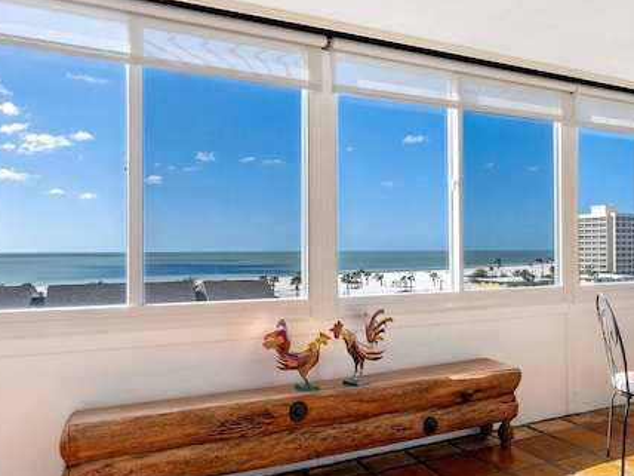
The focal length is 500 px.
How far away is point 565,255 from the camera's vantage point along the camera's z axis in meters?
3.70

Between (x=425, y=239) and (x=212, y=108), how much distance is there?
1596 millimetres

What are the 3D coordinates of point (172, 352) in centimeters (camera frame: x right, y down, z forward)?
(-75, 59, 260)

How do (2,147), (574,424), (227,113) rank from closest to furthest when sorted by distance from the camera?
(2,147), (227,113), (574,424)

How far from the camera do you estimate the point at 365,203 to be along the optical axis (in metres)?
3.17

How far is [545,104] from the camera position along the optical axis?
362cm

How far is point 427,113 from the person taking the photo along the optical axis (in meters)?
3.36

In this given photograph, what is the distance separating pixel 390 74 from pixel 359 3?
0.64 meters

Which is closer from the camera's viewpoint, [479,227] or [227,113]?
[227,113]

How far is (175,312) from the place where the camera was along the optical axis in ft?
8.63

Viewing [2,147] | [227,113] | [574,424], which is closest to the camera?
[2,147]

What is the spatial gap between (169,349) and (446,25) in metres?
2.33

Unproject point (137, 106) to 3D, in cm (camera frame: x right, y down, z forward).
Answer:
(-92, -68, 260)

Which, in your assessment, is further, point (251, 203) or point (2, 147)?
point (251, 203)

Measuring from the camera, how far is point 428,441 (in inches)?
125

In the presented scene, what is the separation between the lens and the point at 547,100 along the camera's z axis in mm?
3628

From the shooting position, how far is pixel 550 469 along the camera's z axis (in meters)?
2.74

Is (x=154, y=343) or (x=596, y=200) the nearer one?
(x=154, y=343)

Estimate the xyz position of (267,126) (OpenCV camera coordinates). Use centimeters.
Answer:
(-29, -65, 292)

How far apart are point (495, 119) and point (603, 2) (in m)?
1.10

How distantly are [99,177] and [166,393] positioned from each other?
1.16 m

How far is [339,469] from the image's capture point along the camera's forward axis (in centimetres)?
284

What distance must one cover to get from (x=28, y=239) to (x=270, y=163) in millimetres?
1291
